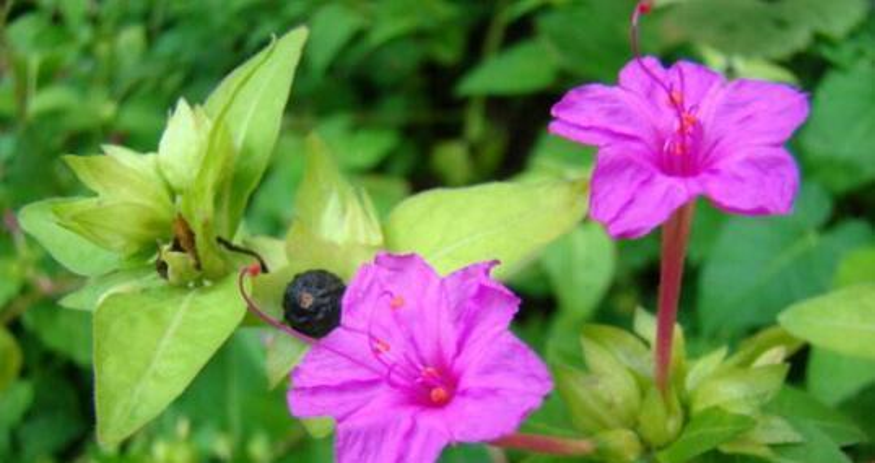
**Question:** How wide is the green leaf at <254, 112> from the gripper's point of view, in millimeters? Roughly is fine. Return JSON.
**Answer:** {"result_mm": 9}

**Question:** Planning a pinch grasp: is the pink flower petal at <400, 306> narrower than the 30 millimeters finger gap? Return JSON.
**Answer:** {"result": true}

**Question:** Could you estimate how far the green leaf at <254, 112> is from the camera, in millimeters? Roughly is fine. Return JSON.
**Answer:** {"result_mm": 209}

